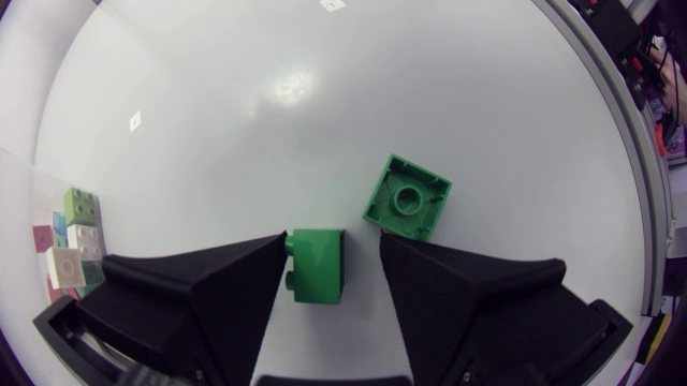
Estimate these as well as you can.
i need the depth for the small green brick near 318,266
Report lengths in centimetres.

Approximately 9.6 cm.

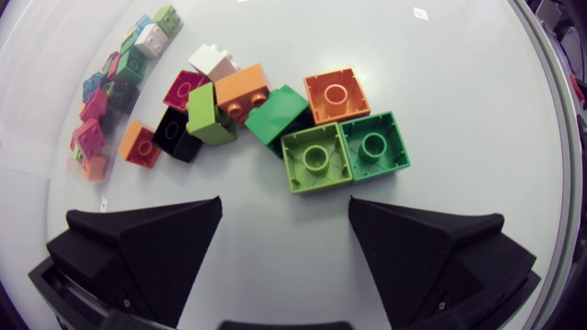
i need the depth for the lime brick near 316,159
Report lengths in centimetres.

Approximately 11.2 cm.

